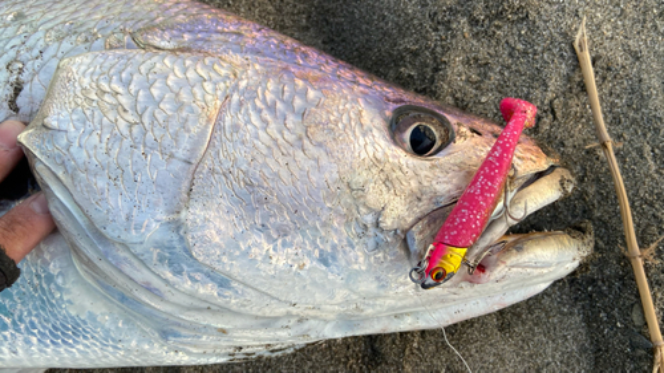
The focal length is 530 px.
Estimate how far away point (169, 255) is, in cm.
24.7
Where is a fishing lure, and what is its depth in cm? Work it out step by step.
Position in the image: (474, 201)
Edges: (425, 288), (529, 102)
Size in the image = √((529 - 425)² + (288 - 102)²) = 213 px
True size ≈ 9.1 cm
Depth = focal length × true size / size in the image = 530 × 9.1 / 213 = 22.6 cm
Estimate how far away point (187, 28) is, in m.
0.282
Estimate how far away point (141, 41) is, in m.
0.278
